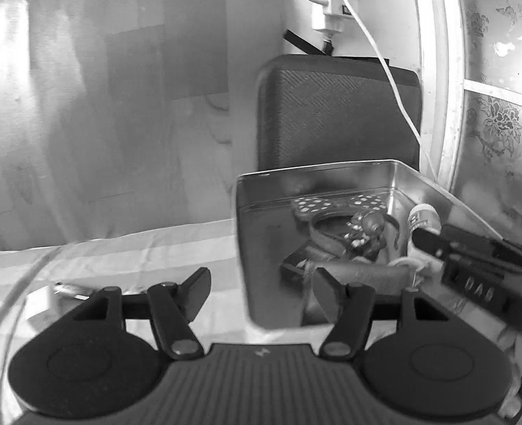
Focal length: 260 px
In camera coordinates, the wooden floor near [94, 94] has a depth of 29 cm.
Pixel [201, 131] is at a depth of 38 cm.
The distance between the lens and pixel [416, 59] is 41 cm.
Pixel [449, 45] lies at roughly 34 cm from the camera.
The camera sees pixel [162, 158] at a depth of 38 cm.
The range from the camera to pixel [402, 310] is 7 cm.
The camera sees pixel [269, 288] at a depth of 28 cm.
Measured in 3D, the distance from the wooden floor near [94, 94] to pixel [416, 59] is 61 cm.
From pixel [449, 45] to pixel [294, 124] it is 41 cm.
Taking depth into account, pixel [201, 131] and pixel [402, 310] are 37 cm apart.
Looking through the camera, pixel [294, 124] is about 40 cm away.
